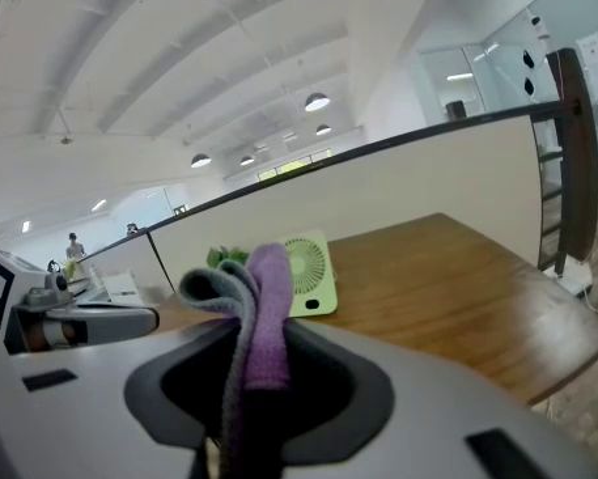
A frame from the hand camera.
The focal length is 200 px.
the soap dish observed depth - not found
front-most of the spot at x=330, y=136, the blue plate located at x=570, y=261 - no blue plate visible
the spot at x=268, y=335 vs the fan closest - the spot at x=268, y=335
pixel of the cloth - x=245, y=318
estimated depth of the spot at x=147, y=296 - 1015 millimeters
